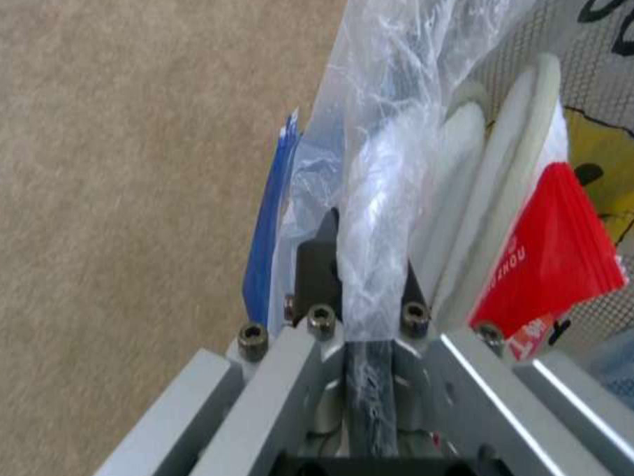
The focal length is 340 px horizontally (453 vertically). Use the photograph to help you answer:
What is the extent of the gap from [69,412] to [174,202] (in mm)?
199

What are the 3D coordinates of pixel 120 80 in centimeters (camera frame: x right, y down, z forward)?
(-26.8, -16.2, 46.3)

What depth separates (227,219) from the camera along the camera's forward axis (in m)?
0.432

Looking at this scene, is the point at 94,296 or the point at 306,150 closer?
the point at 306,150

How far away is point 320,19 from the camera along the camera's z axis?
1.873ft

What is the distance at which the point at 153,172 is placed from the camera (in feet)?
1.416

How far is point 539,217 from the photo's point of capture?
0.429 ft

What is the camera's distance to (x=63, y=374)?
0.347m

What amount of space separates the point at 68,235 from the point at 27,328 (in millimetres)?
84

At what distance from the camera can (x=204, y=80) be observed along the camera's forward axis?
0.489m

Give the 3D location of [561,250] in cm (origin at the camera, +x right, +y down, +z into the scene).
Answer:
(9.0, 0.3, 12.5)

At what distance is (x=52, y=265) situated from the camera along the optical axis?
376 millimetres

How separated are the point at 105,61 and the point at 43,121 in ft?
0.325

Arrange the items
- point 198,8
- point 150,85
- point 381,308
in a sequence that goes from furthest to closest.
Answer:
point 198,8 > point 150,85 > point 381,308

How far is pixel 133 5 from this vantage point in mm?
505

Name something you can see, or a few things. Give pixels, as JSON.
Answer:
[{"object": "trash bin", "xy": [370, 214]}]

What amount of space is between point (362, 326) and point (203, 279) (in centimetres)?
33.8
